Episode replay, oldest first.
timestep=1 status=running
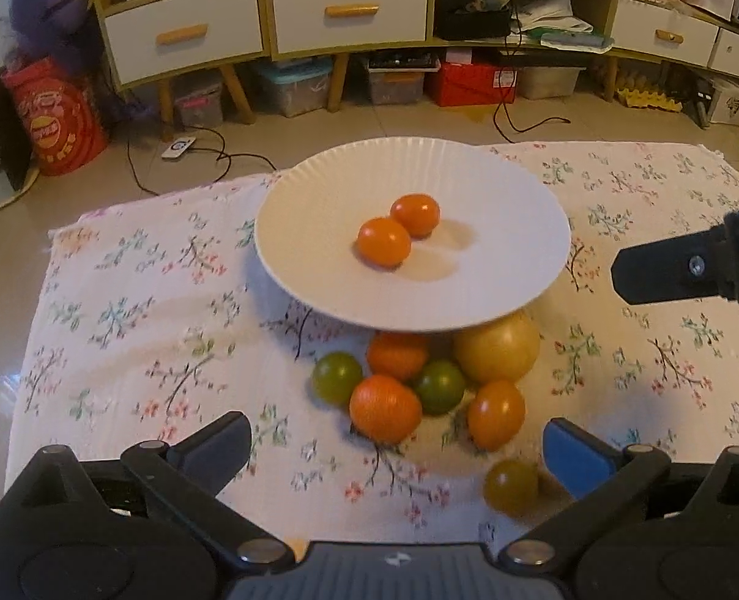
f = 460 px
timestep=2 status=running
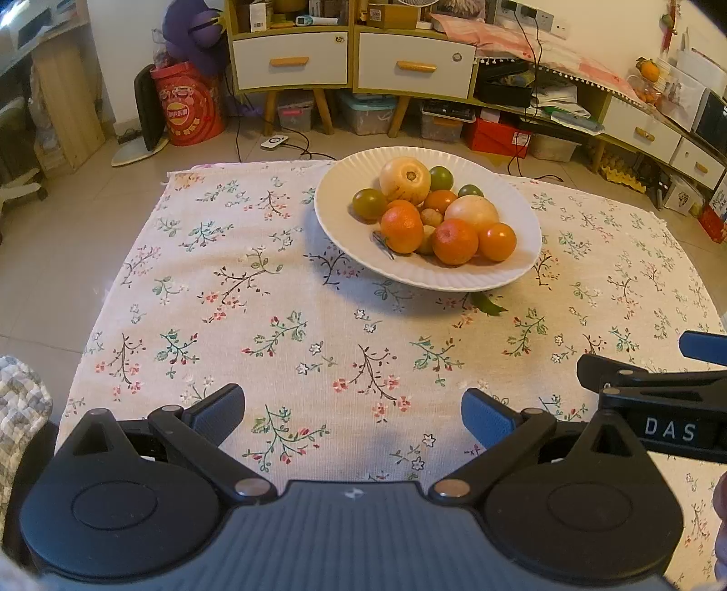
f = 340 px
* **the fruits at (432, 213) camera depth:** 29.4 cm
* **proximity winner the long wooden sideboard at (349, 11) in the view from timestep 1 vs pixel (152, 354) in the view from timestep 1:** pixel (152, 354) in the view from timestep 1
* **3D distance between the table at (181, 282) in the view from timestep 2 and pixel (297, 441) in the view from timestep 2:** 17.3 cm
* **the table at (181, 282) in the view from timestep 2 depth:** 27.3 cm
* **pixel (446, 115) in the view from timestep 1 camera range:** 110.4 cm
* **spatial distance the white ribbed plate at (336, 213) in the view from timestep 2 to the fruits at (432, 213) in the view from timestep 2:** 8.8 cm
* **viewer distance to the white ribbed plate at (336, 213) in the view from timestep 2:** 28.2 cm
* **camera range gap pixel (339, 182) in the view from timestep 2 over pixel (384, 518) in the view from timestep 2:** 25.2 cm
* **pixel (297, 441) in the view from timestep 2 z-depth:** 20.5 cm
